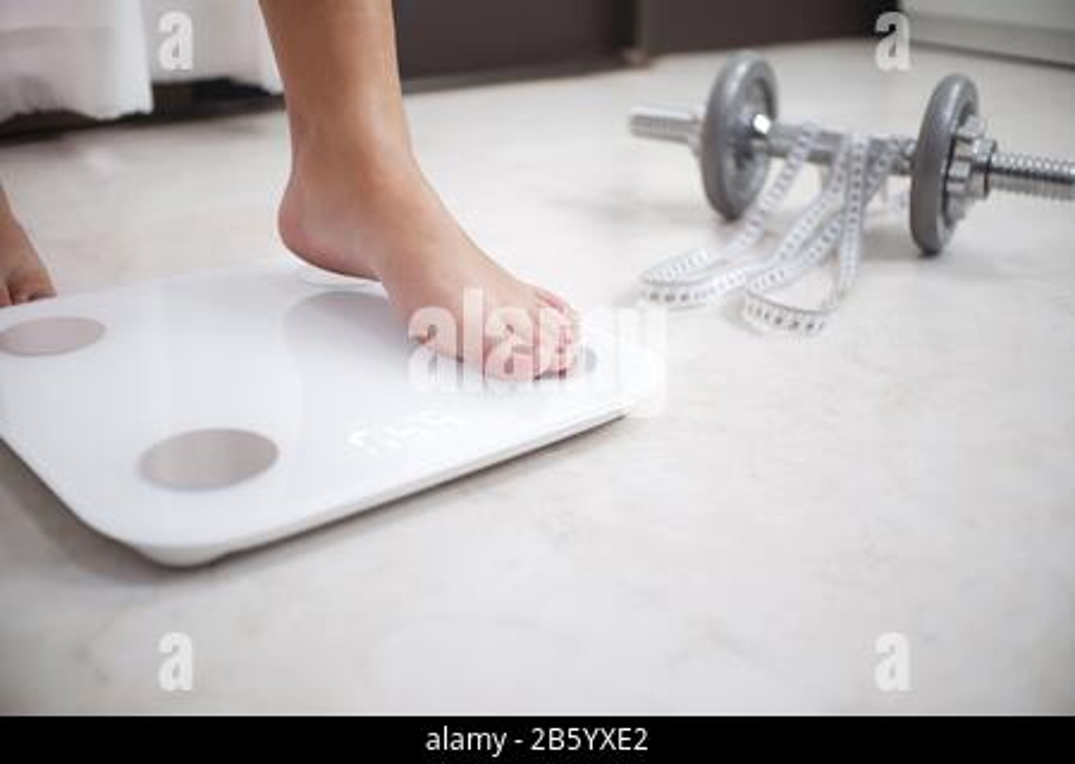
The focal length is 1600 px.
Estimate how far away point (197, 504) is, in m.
0.98
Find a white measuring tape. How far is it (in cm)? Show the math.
Pixel: (794, 247)
Edges: (672, 306), (899, 151)
Span in pixels = sqrt((899 - 672)^2 + (306 - 151)^2) = 275 px
Physical span ≈ 24.8 cm
Distance from the camera = focal length * physical span / span in pixels = 1600 * 24.8 / 275 = 144.3 cm
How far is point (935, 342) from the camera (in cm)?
126.0
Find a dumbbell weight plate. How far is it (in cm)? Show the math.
Pixel: (937, 161)
Edges: (923, 249), (954, 75)
Span in pixels = sqrt((954 - 923)^2 + (249 - 75)^2) = 177 px
Physical span ≈ 15.0 cm
Distance from the camera = focal length * physical span / span in pixels = 1600 * 15.0 / 177 = 135.6 cm
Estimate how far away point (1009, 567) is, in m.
0.99
